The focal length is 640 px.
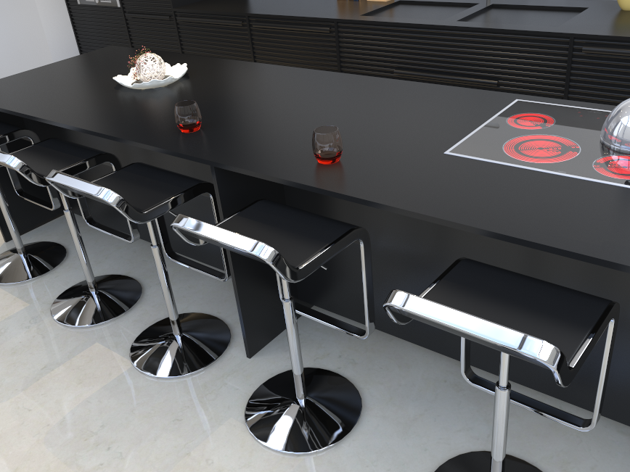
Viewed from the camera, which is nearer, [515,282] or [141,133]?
[515,282]

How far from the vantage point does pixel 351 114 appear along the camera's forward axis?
2.43 metres

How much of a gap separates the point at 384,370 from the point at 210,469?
2.42 ft

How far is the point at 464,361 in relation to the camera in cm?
190

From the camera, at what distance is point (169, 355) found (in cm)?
257

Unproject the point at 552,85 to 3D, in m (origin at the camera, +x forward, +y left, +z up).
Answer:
(3.33, -1.23, 0.78)

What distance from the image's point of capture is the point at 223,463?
2.12 m

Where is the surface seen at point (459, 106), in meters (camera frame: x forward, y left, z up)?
(2.38, -0.54, 0.48)

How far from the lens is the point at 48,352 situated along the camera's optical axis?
2.73 m

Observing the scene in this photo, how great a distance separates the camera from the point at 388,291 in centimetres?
237

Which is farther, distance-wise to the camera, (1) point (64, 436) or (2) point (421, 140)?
(1) point (64, 436)

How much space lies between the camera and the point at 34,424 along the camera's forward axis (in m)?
2.36

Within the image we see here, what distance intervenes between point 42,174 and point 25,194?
1095mm

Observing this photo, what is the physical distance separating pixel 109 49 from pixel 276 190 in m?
1.95

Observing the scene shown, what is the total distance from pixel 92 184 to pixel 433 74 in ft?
7.50

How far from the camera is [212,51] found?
4.79 m

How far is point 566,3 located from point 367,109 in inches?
77.7

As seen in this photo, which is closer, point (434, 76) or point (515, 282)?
point (515, 282)

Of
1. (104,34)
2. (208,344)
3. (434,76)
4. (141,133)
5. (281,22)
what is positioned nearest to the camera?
(141,133)

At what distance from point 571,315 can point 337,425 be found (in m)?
1.00

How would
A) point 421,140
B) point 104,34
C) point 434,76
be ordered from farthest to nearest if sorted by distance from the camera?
point 104,34, point 434,76, point 421,140

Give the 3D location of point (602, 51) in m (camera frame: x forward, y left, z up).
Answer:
(3.09, -1.38, 0.88)

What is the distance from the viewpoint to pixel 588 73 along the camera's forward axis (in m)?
3.19
